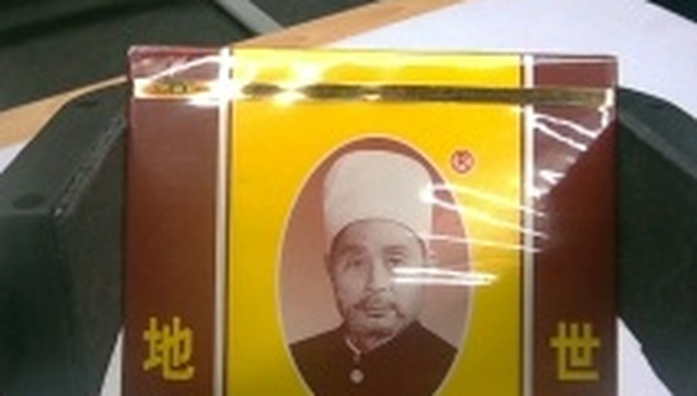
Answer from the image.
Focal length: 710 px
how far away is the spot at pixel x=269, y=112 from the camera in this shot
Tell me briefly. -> Somewhere near 81 mm.
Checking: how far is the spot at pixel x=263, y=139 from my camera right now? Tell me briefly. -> 81 mm from the camera.
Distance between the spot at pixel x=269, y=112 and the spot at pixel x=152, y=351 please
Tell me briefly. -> Somewhere around 30 mm.
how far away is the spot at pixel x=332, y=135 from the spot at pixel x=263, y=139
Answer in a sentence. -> It's about 8 mm.
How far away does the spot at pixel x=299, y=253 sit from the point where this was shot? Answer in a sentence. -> The camera is 81 mm from the spot at pixel x=299, y=253.
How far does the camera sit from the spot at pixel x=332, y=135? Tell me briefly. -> Close to 81 mm.
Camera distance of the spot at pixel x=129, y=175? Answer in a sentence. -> The camera is 81 mm from the spot at pixel x=129, y=175.
